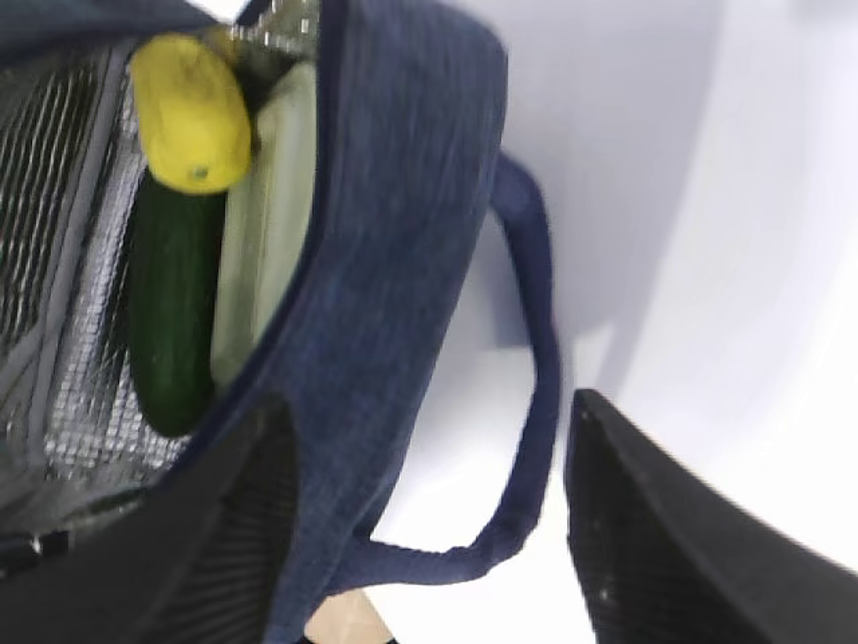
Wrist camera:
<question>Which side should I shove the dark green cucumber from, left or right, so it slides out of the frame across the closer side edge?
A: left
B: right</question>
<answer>B</answer>
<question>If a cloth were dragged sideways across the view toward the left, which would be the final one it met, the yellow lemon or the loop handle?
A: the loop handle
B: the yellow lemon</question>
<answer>B</answer>
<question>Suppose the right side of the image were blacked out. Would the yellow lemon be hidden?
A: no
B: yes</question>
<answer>A</answer>
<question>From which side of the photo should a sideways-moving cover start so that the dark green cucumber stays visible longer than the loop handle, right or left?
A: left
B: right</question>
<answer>B</answer>
